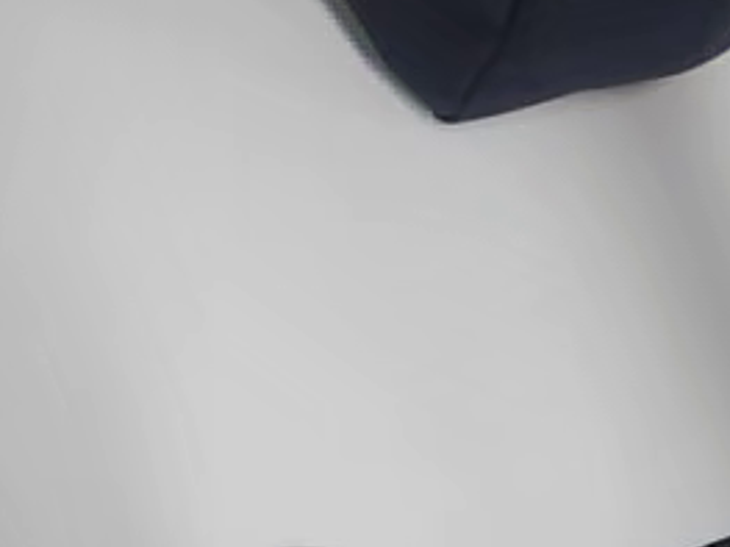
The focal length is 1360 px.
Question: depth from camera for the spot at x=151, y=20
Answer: 16.7 inches

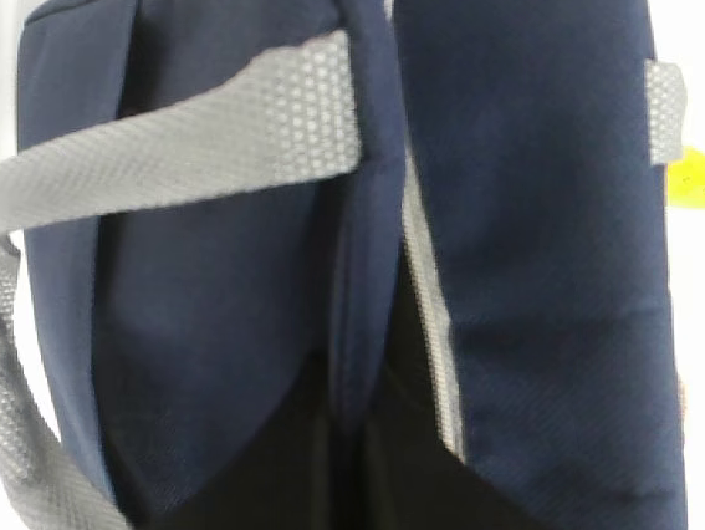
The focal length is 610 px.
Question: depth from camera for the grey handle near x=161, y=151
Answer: 3.8 inches

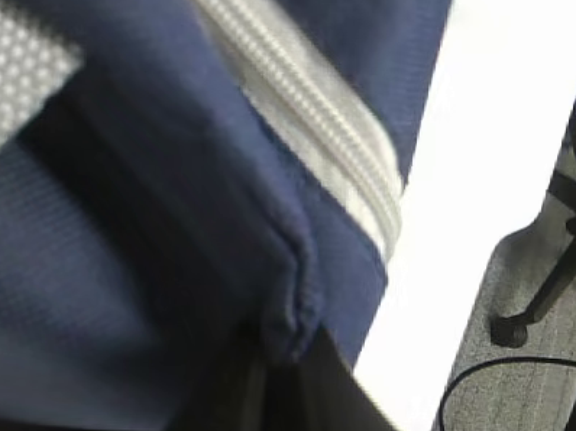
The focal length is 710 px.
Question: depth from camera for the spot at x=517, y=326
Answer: 54.2 inches

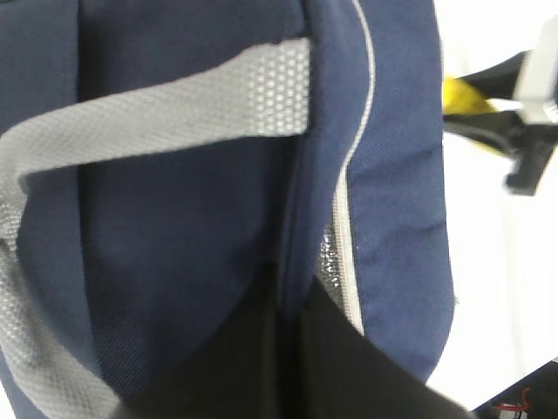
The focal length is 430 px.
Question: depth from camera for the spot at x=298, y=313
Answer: 3.6 inches

